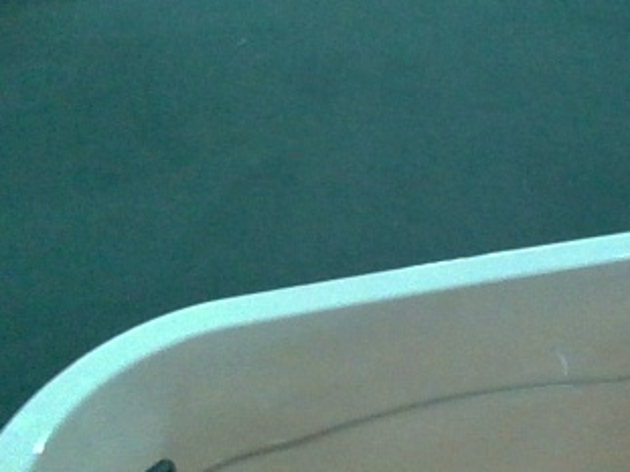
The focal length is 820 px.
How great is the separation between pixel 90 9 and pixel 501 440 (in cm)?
75.3

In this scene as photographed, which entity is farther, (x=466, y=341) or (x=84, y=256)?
(x=84, y=256)

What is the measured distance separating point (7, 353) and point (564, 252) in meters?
0.332

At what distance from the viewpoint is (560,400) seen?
24.3cm

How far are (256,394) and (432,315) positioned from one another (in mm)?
53

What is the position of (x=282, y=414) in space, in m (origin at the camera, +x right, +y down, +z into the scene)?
(-0.009, 0.050, 0.232)

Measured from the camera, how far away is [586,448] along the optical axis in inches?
9.96

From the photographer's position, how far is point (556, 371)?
237 mm

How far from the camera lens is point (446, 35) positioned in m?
0.773

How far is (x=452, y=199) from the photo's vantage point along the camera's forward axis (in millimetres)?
544

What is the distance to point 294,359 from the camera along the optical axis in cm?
22.5

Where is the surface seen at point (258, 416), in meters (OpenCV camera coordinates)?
(-0.016, 0.051, 0.231)

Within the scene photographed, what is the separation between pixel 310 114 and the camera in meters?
0.665

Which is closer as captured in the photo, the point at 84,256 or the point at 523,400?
the point at 523,400

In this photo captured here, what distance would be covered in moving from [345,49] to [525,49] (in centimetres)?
16.2

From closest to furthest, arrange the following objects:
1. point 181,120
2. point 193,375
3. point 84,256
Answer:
1. point 193,375
2. point 84,256
3. point 181,120

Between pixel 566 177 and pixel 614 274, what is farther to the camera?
pixel 566 177

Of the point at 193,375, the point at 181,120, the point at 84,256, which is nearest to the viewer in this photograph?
the point at 193,375

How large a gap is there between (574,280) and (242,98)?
509 mm

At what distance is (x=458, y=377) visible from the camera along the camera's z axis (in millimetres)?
235

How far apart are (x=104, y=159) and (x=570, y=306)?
46.7cm

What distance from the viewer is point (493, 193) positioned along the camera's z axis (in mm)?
544

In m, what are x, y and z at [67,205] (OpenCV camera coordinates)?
(-0.161, -0.019, 0.583)
